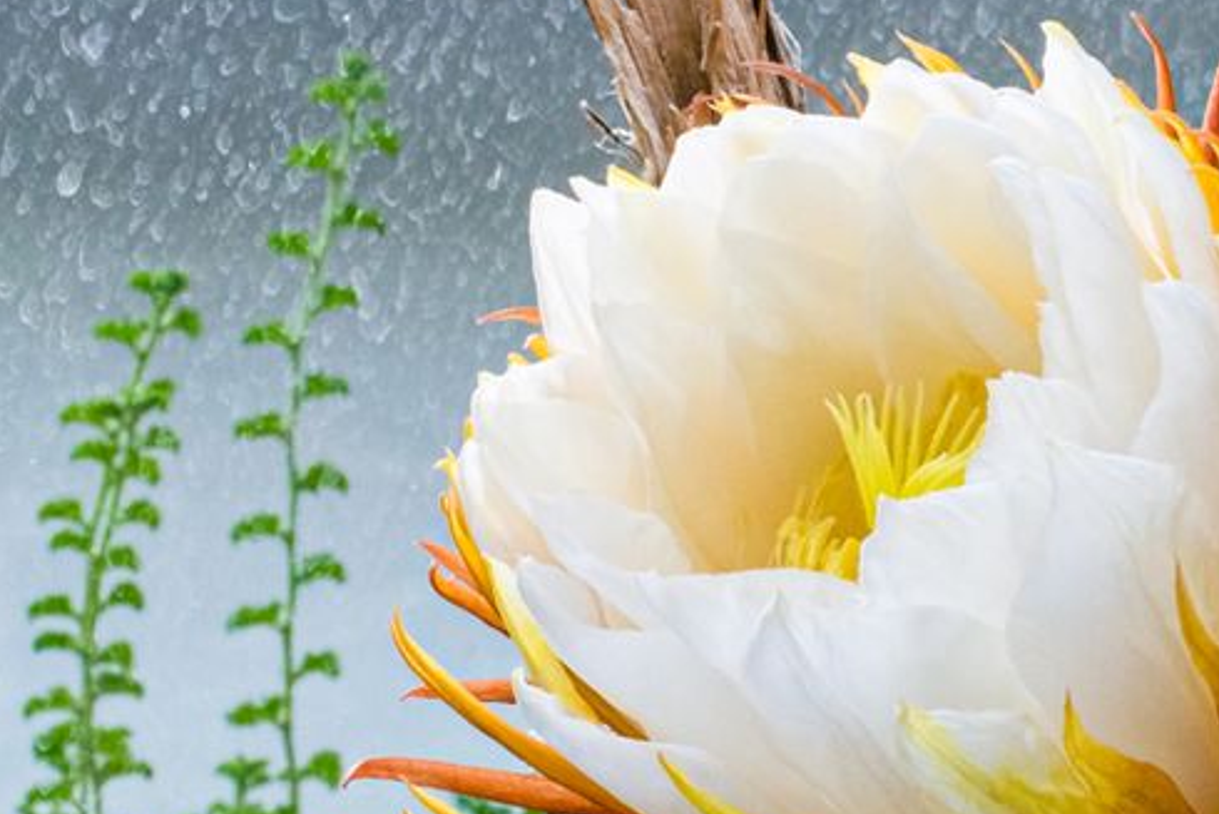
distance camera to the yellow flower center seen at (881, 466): 64.1 cm
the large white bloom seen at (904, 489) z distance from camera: 63.8 cm
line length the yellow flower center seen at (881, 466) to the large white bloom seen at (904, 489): 0.6 cm
